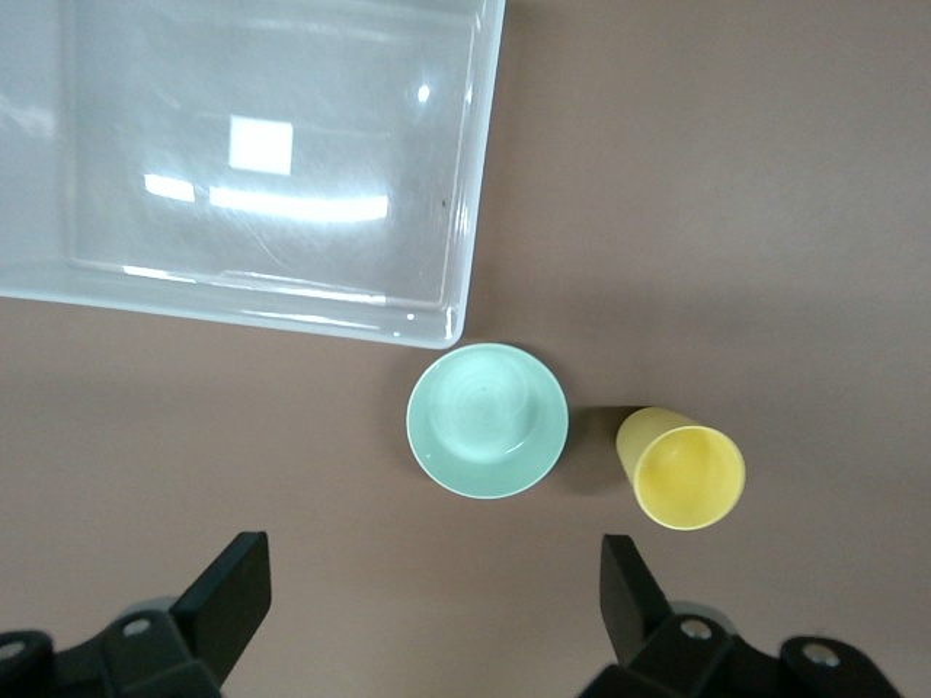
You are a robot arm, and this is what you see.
Input: To get my fingers lined up with the box @ x=473, y=175, which way and how far do I move sideways? Answer in millimeters.
Output: 12 millimeters right
Input: To get my fingers lined up with the bowl @ x=488, y=422, which way and how far do I move sideways?
(a) 24 millimeters right
(b) 24 millimeters left
Output: a
Input: To get my fingers lined up with the cup @ x=681, y=470, which way and how far do I move sideways?
(a) 179 millimeters left
(b) 179 millimeters right
Output: b
Input: Compute the depth of the cup @ x=681, y=470 in camera coordinates.
(a) 274 millimeters
(b) 450 millimeters
Output: b
Input: Need depth of the box @ x=473, y=175 from the camera.
(a) 194 millimeters
(b) 342 millimeters
Output: b
